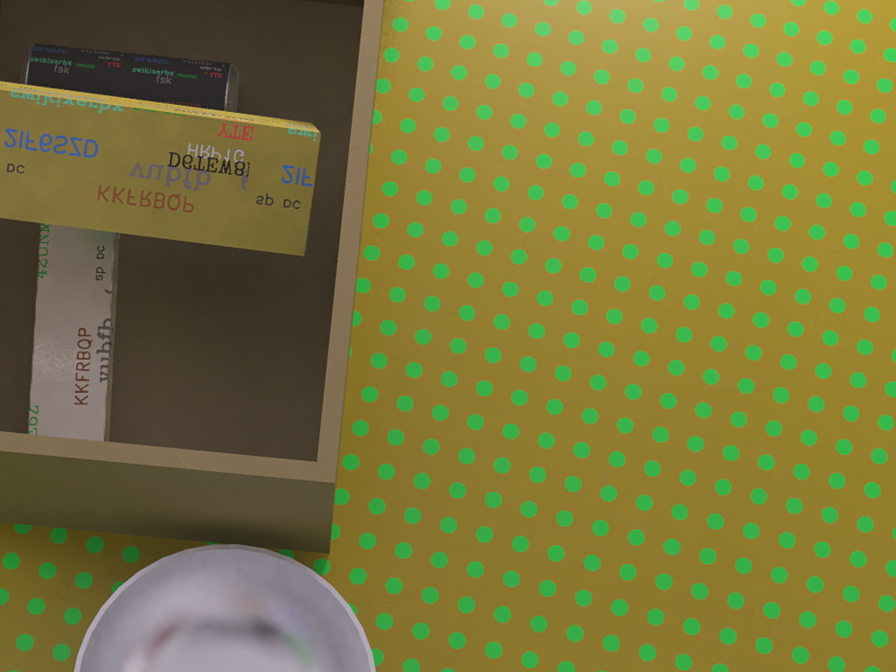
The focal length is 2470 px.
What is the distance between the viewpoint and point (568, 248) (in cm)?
159.1

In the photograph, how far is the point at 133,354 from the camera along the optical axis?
1.548 metres

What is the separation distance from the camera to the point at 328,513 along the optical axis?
142.3cm

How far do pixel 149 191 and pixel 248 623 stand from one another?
273 millimetres

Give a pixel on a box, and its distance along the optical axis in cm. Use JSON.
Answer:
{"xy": [73, 333], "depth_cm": 150.9}

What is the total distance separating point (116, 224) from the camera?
1.418 m

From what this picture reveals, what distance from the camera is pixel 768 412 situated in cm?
156.5

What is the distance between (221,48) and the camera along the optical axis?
161.7 centimetres

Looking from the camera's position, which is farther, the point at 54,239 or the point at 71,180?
the point at 54,239

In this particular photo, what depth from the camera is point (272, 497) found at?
1399 millimetres

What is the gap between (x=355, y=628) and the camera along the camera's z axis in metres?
1.453

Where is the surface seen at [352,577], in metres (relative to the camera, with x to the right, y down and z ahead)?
(-0.059, 0.148, 1.515)

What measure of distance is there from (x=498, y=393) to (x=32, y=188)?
330mm

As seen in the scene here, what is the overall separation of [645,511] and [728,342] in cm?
12.5

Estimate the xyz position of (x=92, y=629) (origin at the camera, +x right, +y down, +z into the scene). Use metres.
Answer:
(-0.207, 0.171, 1.442)

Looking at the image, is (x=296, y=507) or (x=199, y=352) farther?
(x=199, y=352)

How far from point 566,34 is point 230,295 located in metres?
0.287
